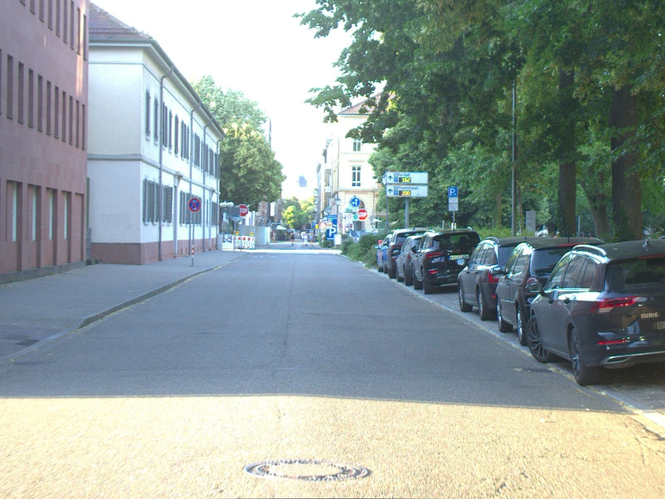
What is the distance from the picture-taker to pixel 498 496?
8351 mm

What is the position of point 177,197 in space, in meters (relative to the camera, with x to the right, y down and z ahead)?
(-6.84, -2.29, 62.78)

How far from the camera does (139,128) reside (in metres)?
53.4

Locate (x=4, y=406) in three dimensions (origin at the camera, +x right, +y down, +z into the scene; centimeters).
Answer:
(-278, 132, 1202)

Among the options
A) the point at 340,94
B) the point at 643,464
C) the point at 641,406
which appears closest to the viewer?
the point at 643,464

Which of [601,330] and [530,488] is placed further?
[601,330]

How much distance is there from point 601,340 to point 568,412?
2136 millimetres

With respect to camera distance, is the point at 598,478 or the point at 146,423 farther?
the point at 146,423

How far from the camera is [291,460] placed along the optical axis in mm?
9322

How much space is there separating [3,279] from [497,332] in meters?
14.1

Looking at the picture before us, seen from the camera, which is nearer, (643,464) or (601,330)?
(643,464)

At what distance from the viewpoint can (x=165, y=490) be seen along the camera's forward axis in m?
8.20

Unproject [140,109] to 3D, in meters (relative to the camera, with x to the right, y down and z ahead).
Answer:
(-7.21, -5.23, 53.43)

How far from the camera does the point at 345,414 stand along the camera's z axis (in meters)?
11.7

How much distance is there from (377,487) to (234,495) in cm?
90

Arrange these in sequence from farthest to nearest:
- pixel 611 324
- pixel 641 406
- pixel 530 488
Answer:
pixel 611 324, pixel 641 406, pixel 530 488

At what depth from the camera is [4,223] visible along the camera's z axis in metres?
33.6

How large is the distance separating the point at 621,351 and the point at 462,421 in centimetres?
325

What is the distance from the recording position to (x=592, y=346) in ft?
47.2

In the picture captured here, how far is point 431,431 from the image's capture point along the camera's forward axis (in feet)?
36.2

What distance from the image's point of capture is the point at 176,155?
62.1 metres

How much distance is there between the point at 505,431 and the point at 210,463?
2.98 m

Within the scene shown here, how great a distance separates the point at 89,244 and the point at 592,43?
3201 centimetres
